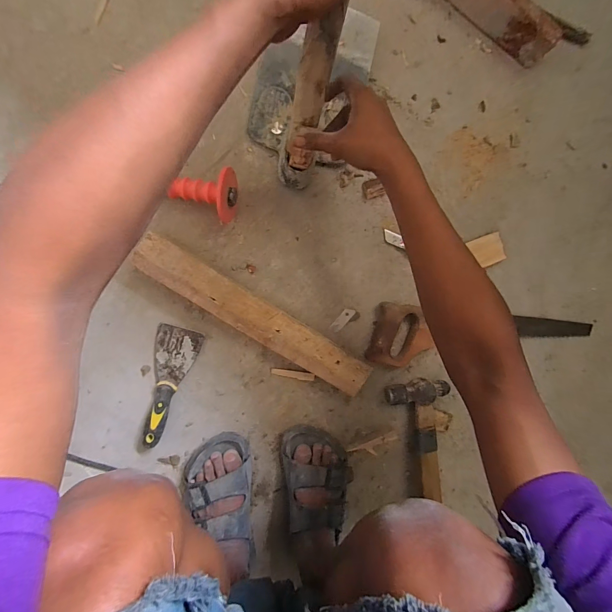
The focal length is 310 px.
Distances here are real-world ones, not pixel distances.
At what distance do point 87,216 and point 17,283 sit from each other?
0.04 m

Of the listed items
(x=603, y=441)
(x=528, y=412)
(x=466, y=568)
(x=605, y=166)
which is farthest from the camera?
(x=603, y=441)

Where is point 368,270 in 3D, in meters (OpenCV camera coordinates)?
(0.109, -0.061, 0.542)

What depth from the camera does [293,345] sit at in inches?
19.49

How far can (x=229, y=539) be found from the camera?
470mm

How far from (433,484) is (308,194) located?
1.754ft

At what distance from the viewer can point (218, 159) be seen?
19.26 inches

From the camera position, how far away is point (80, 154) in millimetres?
158

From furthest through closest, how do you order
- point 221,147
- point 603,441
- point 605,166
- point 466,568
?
point 603,441, point 605,166, point 221,147, point 466,568

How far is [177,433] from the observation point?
52.2 cm

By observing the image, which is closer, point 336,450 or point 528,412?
point 528,412

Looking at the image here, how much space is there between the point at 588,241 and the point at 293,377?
0.58 metres

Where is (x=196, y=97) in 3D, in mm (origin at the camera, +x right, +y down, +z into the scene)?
(-69, -131, 196)

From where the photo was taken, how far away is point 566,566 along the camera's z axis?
7.64 inches

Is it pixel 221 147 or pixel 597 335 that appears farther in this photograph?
pixel 597 335

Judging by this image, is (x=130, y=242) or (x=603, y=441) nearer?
(x=130, y=242)

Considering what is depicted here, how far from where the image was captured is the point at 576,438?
0.63 m

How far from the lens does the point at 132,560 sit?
0.16 m

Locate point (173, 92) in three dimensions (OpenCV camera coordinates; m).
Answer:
(-0.078, -0.126, 0.184)

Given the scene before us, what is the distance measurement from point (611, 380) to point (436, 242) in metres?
0.57

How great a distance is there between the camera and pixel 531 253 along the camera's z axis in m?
0.56

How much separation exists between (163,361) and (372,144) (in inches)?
17.01

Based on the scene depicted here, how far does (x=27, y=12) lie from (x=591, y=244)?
96.3 cm
